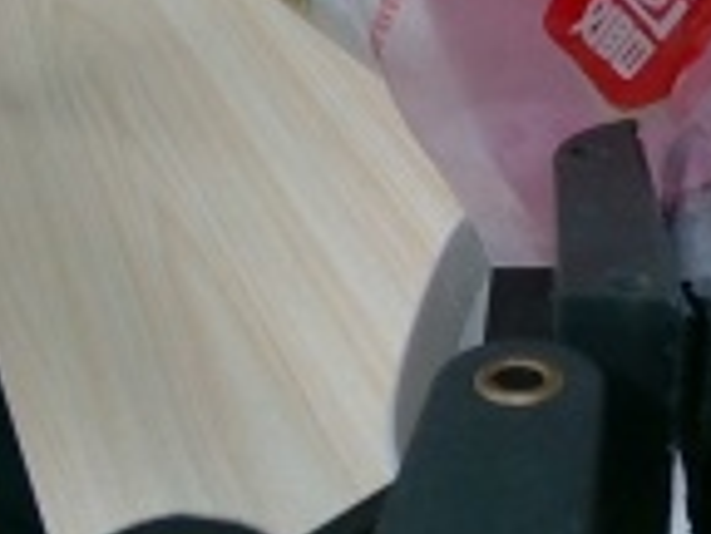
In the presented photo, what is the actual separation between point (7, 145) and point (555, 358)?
409 mm

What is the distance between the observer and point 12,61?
485mm

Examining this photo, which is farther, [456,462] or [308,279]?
[308,279]

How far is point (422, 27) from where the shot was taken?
0.451ft

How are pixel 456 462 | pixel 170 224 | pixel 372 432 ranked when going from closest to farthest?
pixel 456 462
pixel 372 432
pixel 170 224

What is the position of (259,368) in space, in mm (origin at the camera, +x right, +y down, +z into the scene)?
(-27, 29, 337)

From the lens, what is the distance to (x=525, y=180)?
133 mm

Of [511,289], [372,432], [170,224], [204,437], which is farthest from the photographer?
[170,224]

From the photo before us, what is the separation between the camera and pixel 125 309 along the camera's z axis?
14.70 inches

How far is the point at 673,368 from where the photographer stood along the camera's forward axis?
77mm

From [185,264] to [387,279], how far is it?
7.5 centimetres

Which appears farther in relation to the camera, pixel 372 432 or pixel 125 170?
pixel 125 170

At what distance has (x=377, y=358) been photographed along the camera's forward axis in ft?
1.06

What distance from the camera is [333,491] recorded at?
0.30 metres

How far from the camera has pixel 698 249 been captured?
91mm

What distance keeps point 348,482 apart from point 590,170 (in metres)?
0.21

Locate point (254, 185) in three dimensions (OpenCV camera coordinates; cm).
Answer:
(-3.3, -2.9, 38.4)

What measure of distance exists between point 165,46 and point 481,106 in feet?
1.10

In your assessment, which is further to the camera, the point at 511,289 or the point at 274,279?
the point at 274,279

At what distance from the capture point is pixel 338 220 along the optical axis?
14.16 inches

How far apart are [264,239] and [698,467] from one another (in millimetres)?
293

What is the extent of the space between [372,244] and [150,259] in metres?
0.08

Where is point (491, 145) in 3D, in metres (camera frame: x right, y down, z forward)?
(0.017, -0.015, 0.137)
